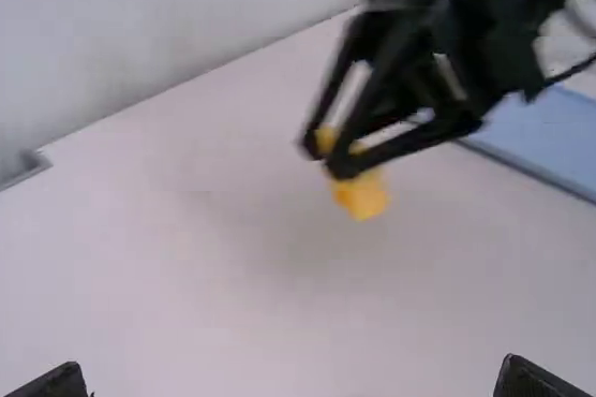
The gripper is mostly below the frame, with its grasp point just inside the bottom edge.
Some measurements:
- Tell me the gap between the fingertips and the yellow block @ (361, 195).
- 0.146m
